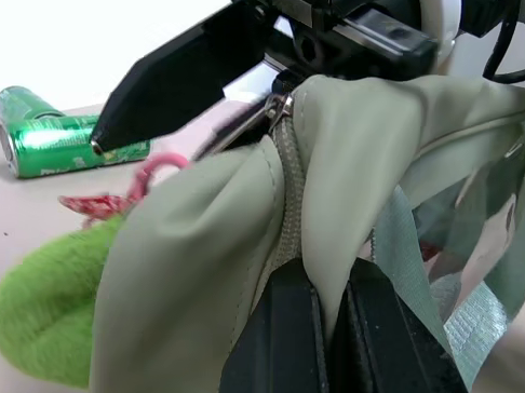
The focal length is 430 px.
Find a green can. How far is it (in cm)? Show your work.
Pixel: (52, 145)
Edge pixels: (72, 117), (78, 170)
Apparent size = √((78 − 72)² + (170 − 117)²) = 53 px
Actual size ≈ 5.3 cm
Distance from the camera = focal length × actual size / apparent size = 430 × 5.3 / 53 = 43.0 cm
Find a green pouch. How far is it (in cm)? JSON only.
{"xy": [366, 150], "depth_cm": 9.2}
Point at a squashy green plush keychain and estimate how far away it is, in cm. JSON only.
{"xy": [42, 301], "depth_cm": 10.6}
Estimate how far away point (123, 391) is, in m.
0.104
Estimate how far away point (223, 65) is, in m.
0.159
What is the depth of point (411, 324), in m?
0.068
